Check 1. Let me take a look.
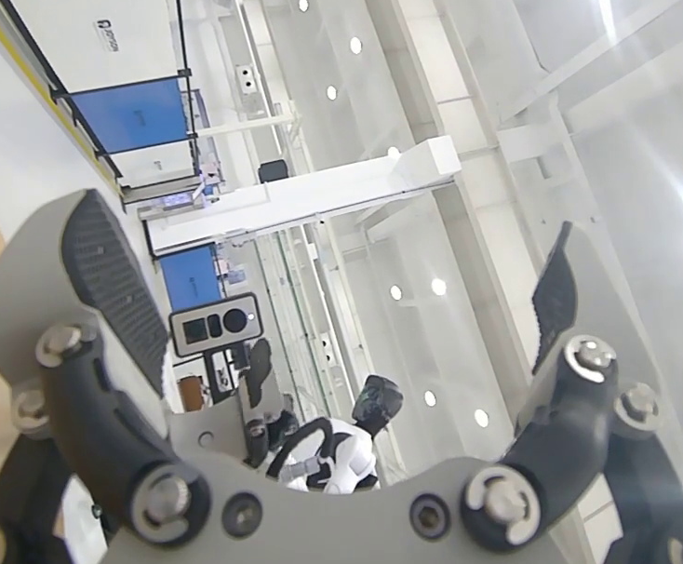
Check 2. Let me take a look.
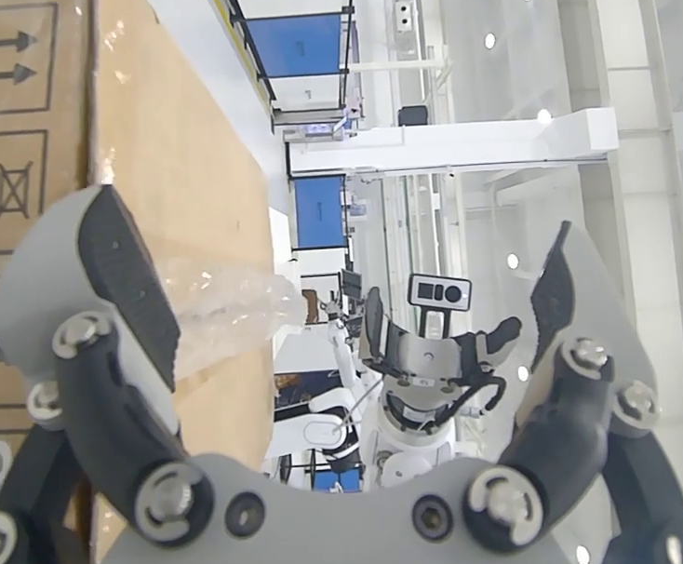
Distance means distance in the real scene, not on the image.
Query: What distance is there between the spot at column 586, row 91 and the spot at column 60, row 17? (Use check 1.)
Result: 470 cm
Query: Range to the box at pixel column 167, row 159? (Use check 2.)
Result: 16 cm
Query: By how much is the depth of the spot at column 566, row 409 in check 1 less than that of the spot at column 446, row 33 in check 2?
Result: 638 cm
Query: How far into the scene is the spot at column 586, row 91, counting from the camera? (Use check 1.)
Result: 431 cm
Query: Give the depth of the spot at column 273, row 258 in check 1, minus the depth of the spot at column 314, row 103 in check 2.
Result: 217 cm
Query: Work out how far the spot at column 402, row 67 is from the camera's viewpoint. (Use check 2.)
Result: 634 cm
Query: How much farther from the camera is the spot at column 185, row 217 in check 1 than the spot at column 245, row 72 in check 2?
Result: 172 cm
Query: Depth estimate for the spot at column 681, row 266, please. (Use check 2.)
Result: 458 cm
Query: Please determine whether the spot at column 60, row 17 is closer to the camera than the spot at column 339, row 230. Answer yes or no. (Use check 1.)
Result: Yes
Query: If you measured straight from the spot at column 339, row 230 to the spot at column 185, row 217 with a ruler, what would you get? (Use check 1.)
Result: 261 cm
